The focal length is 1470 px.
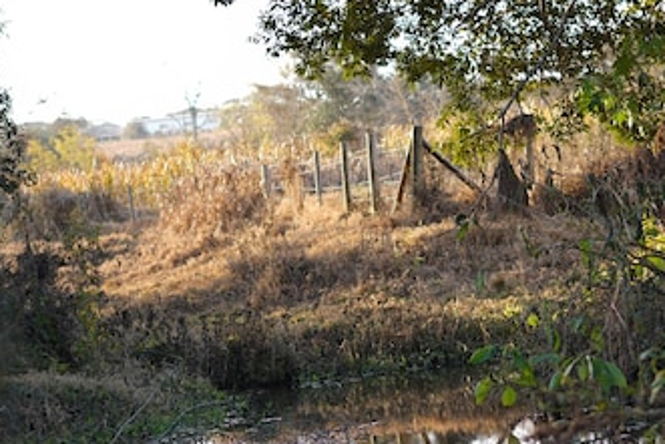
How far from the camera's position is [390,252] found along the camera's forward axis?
59.8 feet

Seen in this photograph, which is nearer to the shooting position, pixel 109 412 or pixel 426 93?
pixel 109 412

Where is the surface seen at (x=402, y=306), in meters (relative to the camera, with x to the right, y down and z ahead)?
(0.76, 0.91, 15.77)

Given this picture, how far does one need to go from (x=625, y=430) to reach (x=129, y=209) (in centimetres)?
1805

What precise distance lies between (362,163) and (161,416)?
16285 millimetres

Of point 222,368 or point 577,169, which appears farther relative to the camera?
point 577,169

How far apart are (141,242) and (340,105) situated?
25.5 m

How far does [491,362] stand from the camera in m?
14.4

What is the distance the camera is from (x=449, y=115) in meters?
13.7

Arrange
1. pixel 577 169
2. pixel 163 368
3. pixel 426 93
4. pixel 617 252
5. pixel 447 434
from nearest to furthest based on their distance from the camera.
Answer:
pixel 617 252 < pixel 447 434 < pixel 163 368 < pixel 577 169 < pixel 426 93

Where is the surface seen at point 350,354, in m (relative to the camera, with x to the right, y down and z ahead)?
(0.18, 1.32, 14.57)

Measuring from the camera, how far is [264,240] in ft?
65.5

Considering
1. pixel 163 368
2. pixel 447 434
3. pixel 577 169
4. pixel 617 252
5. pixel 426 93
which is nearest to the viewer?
pixel 617 252

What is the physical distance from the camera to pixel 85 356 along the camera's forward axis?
13.7m

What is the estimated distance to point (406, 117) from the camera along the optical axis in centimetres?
4606

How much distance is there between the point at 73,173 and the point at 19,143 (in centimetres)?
1725

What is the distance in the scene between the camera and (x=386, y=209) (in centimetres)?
2086

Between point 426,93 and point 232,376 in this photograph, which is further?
point 426,93

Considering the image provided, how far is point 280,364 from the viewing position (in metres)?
14.4

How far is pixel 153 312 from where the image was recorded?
1575 centimetres

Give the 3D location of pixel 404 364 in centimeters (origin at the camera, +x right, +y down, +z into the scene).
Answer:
(72, 142, 1453)

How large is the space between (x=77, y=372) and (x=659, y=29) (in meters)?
5.87

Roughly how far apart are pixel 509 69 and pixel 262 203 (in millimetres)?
9468
